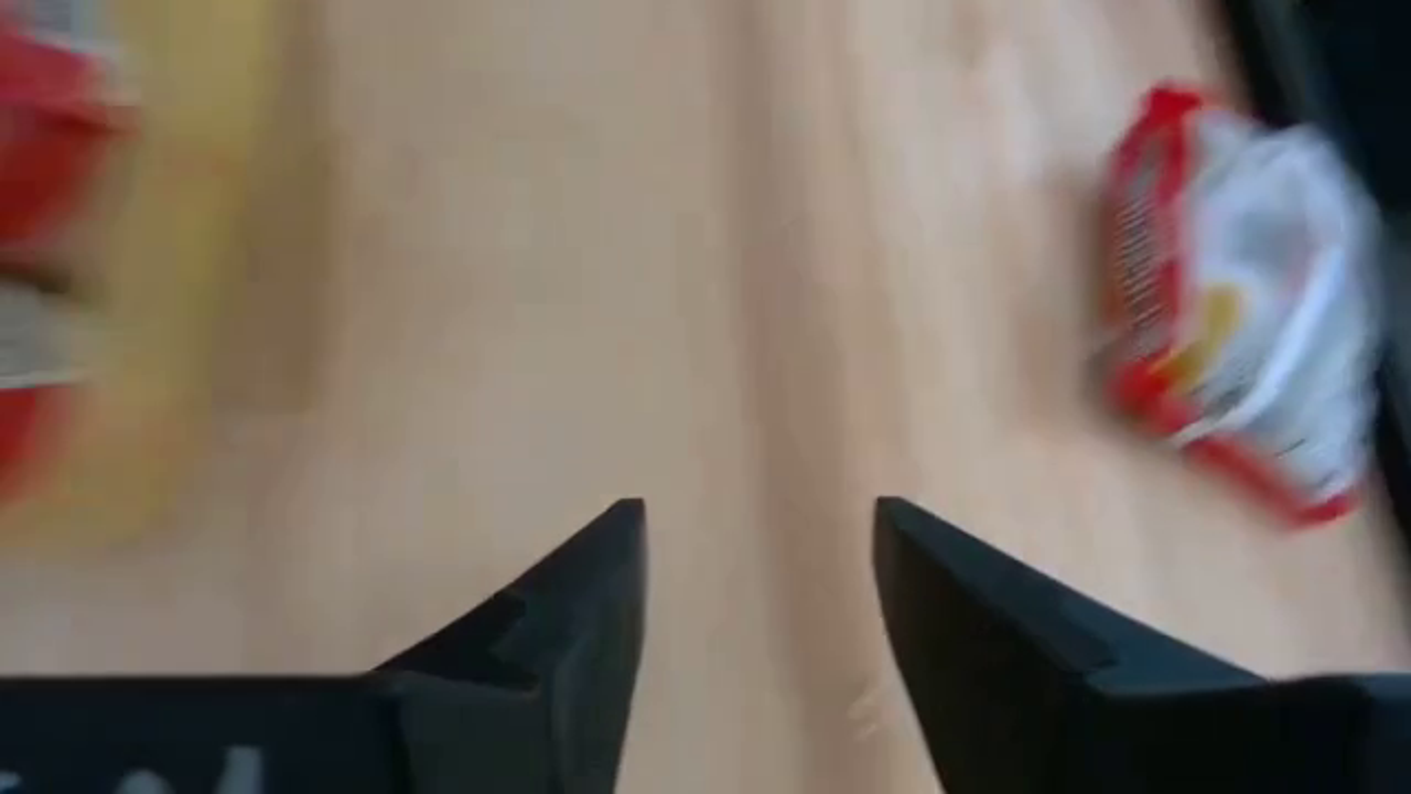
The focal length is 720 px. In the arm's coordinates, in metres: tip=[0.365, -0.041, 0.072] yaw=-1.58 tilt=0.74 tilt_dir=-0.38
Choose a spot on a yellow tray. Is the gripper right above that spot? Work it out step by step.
Yellow tray: at (199, 47)
Spot straight below the gripper: (637, 572)
Offset right in the picture ~ -0.120 m
Offset up in the picture ~ 0.126 m
Picture right, in the arm's axes = (cos(yaw), sin(yaw)) = (cos(-1.58), sin(-1.58)) = (-0.009, -1.000)
Picture up, in the arm's axes = (-sin(yaw), cos(yaw)) = (1.000, -0.009)
Move = offset right * picture right + offset up * picture up = -0.120 * (-0.009, -1.000) + 0.126 * (1.000, -0.009) = (0.127, 0.119) m
New position = tip + move = (0.365, -0.041) + (0.127, 0.119) = (0.492, 0.078) m
Length of the move = sqrt(0.127**2 + 0.119**2) = 0.174 m
Lined up (within 0.02 m)? 0.174 >= 0.02, so no
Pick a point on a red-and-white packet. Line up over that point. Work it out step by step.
Red-and-white packet: at (1242, 217)
Spot straight below the gripper: (637, 572)
Offset right in the picture ~ 0.196 m
Offset up in the picture ~ 0.119 m
Picture right, in the arm's axes = (cos(yaw), sin(yaw)) = (cos(-1.58), sin(-1.58)) = (-0.009, -1.000)
Picture up, in the arm's axes = (-sin(yaw), cos(yaw)) = (1.000, -0.009)
Move = offset right * picture right + offset up * picture up = 0.196 * (-0.009, -1.000) + 0.119 * (1.000, -0.009) = (0.117, -0.197) m
New position = tip + move = (0.365, -0.041) + (0.117, -0.197) = (0.482, -0.238) m
Length of the move = sqrt(0.117**2 + (-0.197)**2) = 0.229 m
Lined up before moving (within 0.02 m)? 0.229 >= 0.02, so no
